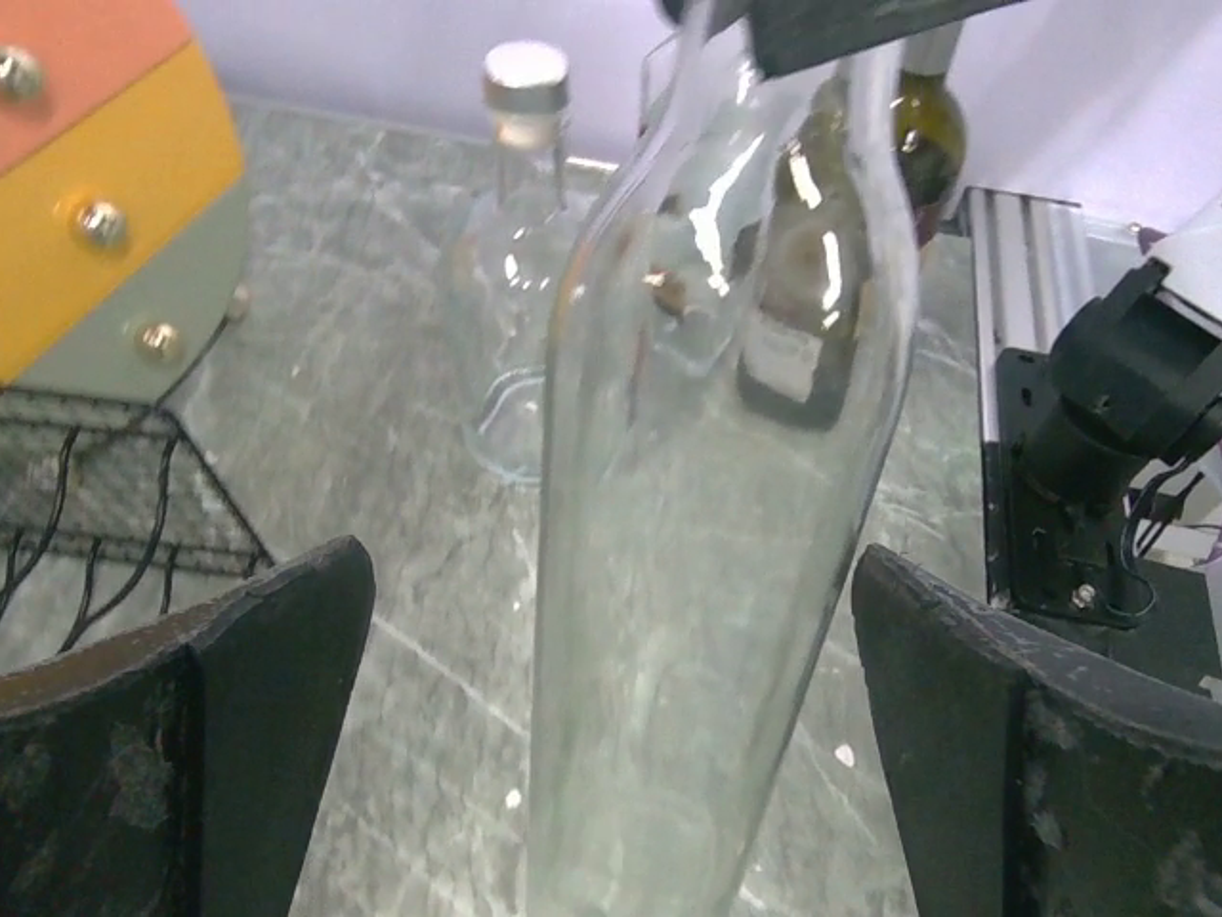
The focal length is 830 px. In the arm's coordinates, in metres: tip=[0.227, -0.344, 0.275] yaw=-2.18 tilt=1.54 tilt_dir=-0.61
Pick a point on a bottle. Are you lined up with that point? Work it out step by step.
Bottle: at (501, 266)
Going straight down, the gripper lands at: (595, 874)
Error right in the picture ≈ -0.054 m
Error up in the picture ≈ 0.219 m
Picture right, in the arm's axes = (cos(yaw), sin(yaw)) = (cos(-2.18), sin(-2.18)) = (-0.572, -0.820)
Picture up, in the arm's axes = (-sin(yaw), cos(yaw)) = (0.820, -0.572)
Move = error right * picture right + error up * picture up = -0.054 * (-0.572, -0.820) + 0.219 * (0.820, -0.572) = (0.210, -0.081) m
Target = tip + move = (0.227, -0.344) + (0.210, -0.081) = (0.437, -0.425) m
Length of the move = sqrt(0.210^2 + (-0.081)^2) = 0.225 m
Lined up (within 0.02 m)? 0.225 >= 0.02, so no
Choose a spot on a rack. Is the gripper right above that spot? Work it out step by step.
Rack: at (35, 505)
Going straight down, the gripper lands at: (595, 874)
Error right in the picture ≈ -0.316 m
Error up in the picture ≈ 0.175 m
Picture right, in the arm's axes = (cos(yaw), sin(yaw)) = (cos(-2.18), sin(-2.18)) = (-0.572, -0.820)
Picture up, in the arm's axes = (-sin(yaw), cos(yaw)) = (0.820, -0.572)
Move = error right * picture right + error up * picture up = -0.316 * (-0.572, -0.820) + 0.175 * (0.820, -0.572) = (0.324, 0.159) m
Target = tip + move = (0.227, -0.344) + (0.324, 0.159) = (0.551, -0.185) m
Length of the move = sqrt(0.324^2 + 0.159^2) = 0.361 m
Lined up (within 0.02 m)? 0.361 >= 0.02, so no
